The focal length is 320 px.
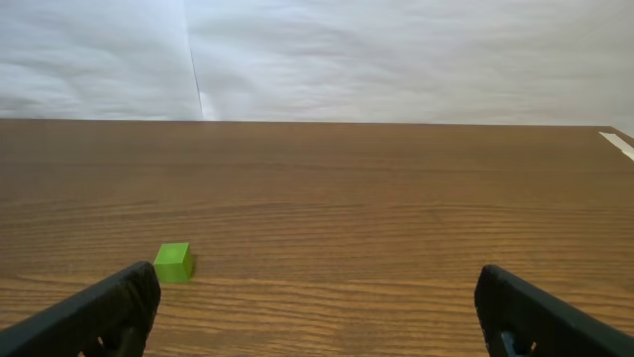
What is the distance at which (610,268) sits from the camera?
326 mm

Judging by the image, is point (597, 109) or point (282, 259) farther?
point (597, 109)

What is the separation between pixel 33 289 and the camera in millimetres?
299

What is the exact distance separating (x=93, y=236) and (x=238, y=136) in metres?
0.285

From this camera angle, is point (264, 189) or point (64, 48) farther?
point (64, 48)

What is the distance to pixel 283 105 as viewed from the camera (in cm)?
61.6

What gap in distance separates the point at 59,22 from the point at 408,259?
2.205ft

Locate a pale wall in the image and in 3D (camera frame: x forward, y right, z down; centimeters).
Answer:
(396, 59), at (56.6, 13.9, -21.4)

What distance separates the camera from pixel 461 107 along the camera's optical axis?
2.012ft

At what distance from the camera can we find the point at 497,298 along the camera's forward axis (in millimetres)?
86

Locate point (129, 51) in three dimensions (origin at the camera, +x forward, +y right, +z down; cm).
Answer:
(56.8, -33.3, -23.2)

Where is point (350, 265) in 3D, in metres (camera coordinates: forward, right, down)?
(0.328, 0.033, 0.084)

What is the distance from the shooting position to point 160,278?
0.301m

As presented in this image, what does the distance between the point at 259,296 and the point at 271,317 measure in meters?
0.026

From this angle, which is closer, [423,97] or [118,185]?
[118,185]

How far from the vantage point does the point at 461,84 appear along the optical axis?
1.931ft

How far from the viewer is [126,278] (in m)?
0.085

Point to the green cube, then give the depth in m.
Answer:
[173,262], 0.294 m

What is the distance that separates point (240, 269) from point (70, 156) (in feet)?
1.285
